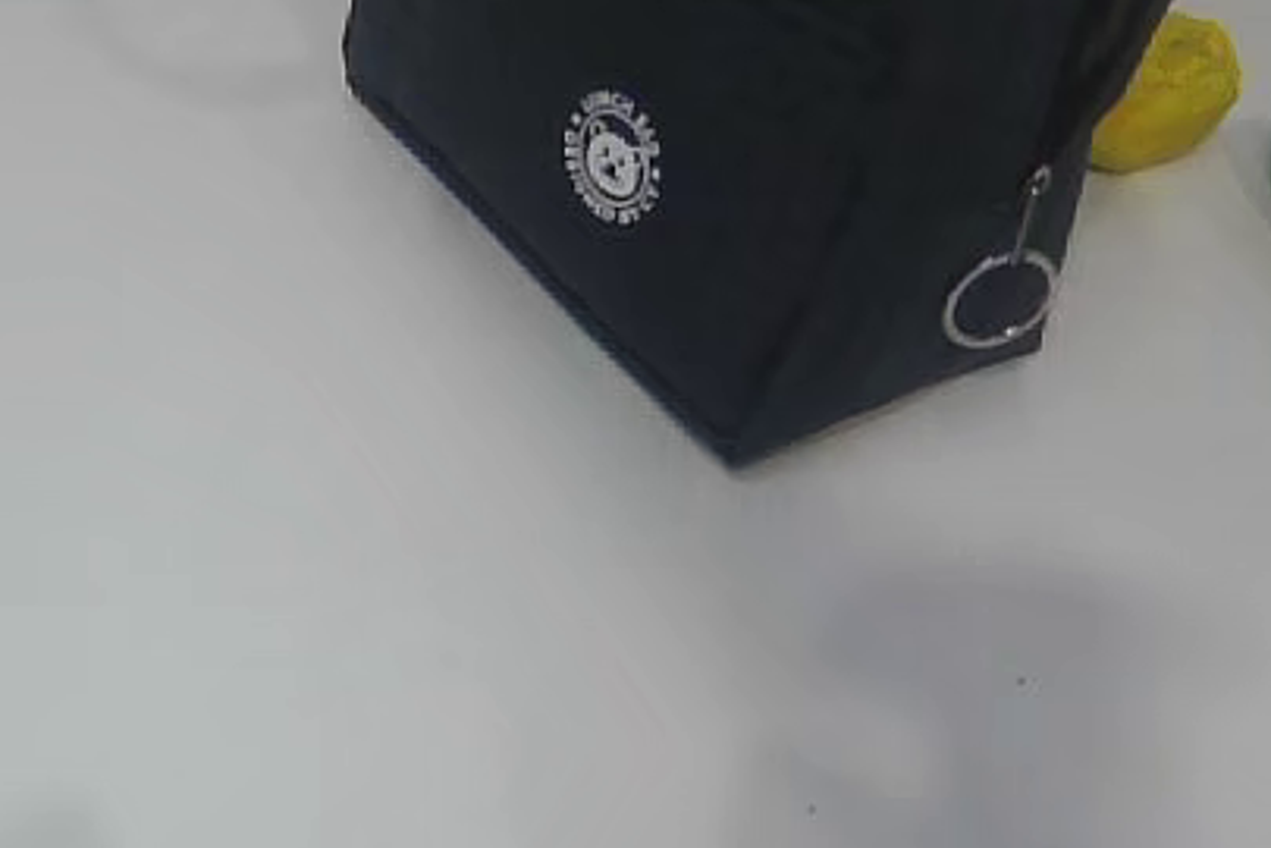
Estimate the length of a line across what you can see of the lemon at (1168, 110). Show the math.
Physical size ~ 5.2 cm
Opposite edges: (1132, 170), (1220, 25)
Size in the image = sqrt((1220 - 1132)**2 + (170 - 25)**2) = 170 px
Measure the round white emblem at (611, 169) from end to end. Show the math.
Physical size ~ 3.2 cm
Opposite edges: (611, 92), (611, 221)
Size in the image = 221 - 92 = 129 px
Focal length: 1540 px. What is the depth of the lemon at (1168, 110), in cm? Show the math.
Depth = focal length * physical size / size in the image = 1540 * 5.2 / 170 = 47.1 cm
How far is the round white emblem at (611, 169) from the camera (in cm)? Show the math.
Depth = focal length * physical size / size in the image = 1540 * 3.2 / 129 = 38.2 cm
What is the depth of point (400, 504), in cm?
39.9
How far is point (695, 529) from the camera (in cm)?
40.1
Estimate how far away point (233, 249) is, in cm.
45.6
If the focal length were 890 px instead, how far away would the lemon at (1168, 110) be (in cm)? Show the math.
Depth = focal length * physical size / size in the image = 890 * 5.2 / 170 = 27.2 cm
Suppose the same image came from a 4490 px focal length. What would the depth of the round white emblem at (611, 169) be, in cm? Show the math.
Depth = focal length * physical size / size in the image = 4490 * 3.2 / 129 = 111.4 cm
